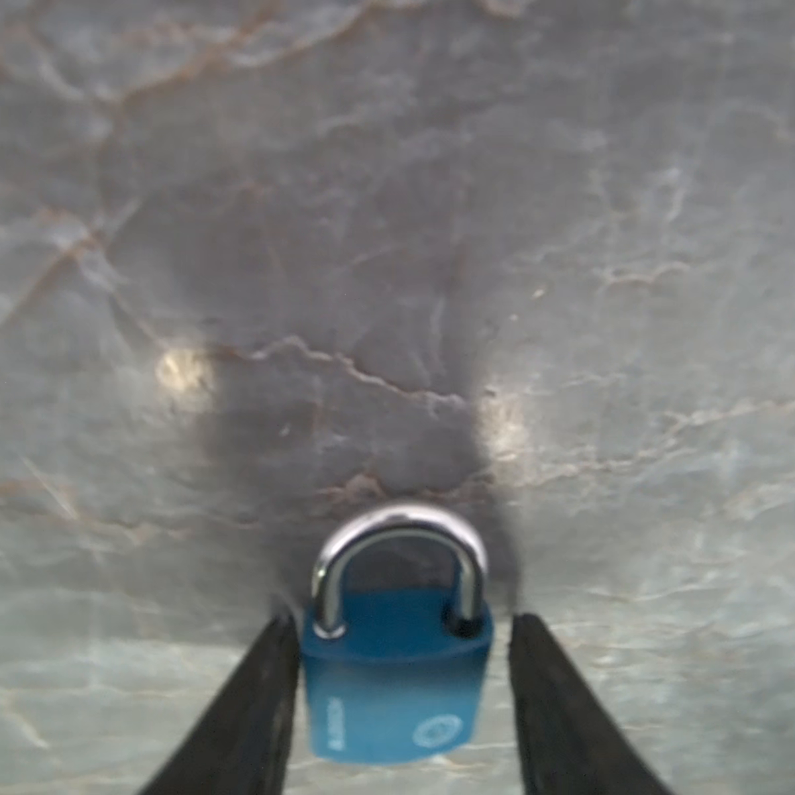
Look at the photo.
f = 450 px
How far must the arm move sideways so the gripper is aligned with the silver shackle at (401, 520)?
Right: 2 millimetres
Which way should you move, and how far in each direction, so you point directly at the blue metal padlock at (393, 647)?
Right: 1 millimetre / up: 7 millimetres
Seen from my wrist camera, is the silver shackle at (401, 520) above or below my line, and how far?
Up: 30 millimetres
